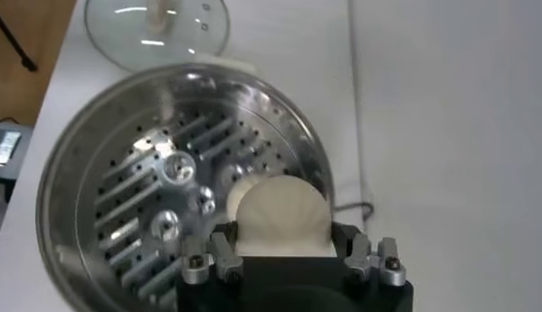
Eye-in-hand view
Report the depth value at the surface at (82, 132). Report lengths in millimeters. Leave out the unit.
317
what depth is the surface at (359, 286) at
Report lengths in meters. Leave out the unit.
0.147
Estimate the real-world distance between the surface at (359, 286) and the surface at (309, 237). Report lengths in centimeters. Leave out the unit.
7.4
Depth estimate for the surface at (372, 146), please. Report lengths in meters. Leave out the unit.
0.600
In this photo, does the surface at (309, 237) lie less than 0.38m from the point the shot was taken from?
yep
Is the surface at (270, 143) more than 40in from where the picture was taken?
nope
